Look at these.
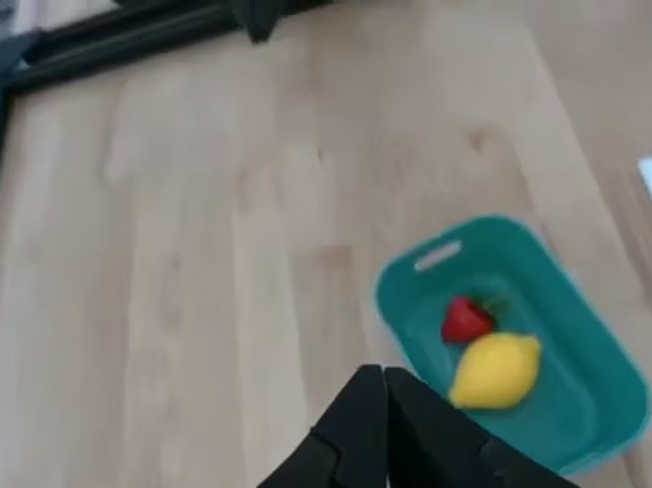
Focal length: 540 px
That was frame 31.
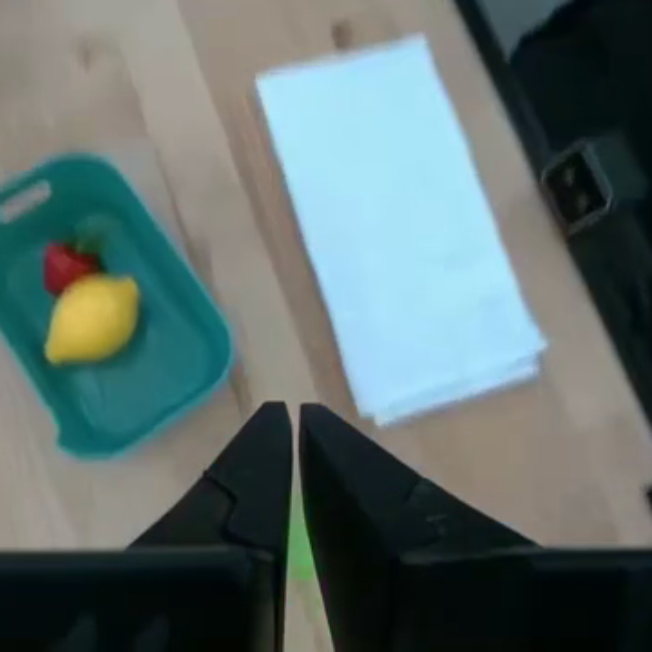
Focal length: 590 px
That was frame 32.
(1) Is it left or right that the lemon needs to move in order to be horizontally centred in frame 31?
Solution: Left
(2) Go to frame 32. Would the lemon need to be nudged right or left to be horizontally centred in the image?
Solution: Right
